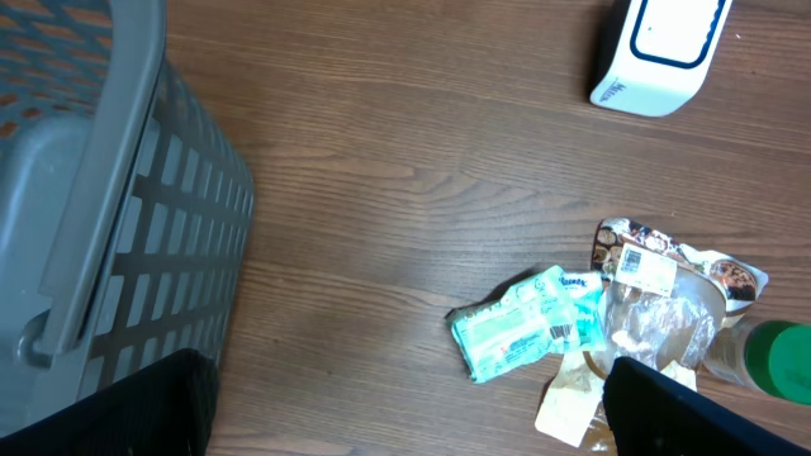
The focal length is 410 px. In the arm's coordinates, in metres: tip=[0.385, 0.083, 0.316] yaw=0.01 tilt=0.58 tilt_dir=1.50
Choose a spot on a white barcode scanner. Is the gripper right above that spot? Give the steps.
White barcode scanner: pixel (660, 32)
Going straight down, the gripper lands at: (390, 300)
Error right in the picture ≈ 0.245 m
Error up in the picture ≈ 0.249 m
Picture right, in the arm's axes = (cos(yaw), sin(yaw)) = (cos(0.01), sin(0.01)) = (1.000, 0.010)
Picture up, in the arm's axes = (-sin(yaw), cos(yaw)) = (-0.010, 1.000)
Move = error right × picture right + error up × picture up = 0.245 × (1.000, 0.010) + 0.249 × (-0.010, 1.000) = (0.243, 0.251) m
New position = tip + move = (0.385, 0.083) + (0.243, 0.251) = (0.628, 0.334) m
Distance to move = √(0.243² + 0.251²) = 0.349 m
Lined up (within 0.02 m)? 0.349 ≥ 0.02, so no
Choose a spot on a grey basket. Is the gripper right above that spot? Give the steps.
Grey basket: pixel (128, 184)
Going straight down, the gripper lands at: (390, 300)
Error right in the picture ≈ -0.104 m
Error up in the picture ≈ 0.058 m
Picture right, in the arm's axes = (cos(yaw), sin(yaw)) = (cos(0.01), sin(0.01)) = (1.000, 0.010)
Picture up, in the arm's axes = (-sin(yaw), cos(yaw)) = (-0.010, 1.000)
Move = error right × picture right + error up × picture up = -0.104 × (1.000, 0.010) + 0.058 × (-0.010, 1.000) = (-0.105, 0.057) m
New position = tip + move = (0.385, 0.083) + (-0.105, 0.057) = (0.280, 0.140) m
Distance to move = √((-0.105)² + 0.057²) = 0.119 m
Lined up (within 0.02 m)? 0.119 ≥ 0.02, so no
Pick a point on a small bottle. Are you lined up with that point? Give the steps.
Small bottle: pixel (758, 354)
Going straight down, the gripper lands at: (390, 300)
Error right in the picture ≈ 0.317 m
Error up in the picture ≈ -0.041 m
Picture right, in the arm's axes = (cos(yaw), sin(yaw)) = (cos(0.01), sin(0.01)) = (1.000, 0.010)
Picture up, in the arm's axes = (-sin(yaw), cos(yaw)) = (-0.010, 1.000)
Move = error right × picture right + error up × picture up = 0.317 × (1.000, 0.010) + (-0.041) × (-0.010, 1.000) = (0.317, -0.038) m
New position = tip + move = (0.385, 0.083) + (0.317, -0.038) = (0.702, 0.045) m
Distance to move = √(0.317² + (-0.038)²) = 0.319 m
Lined up (within 0.02 m)? 0.319 ≥ 0.02, so no
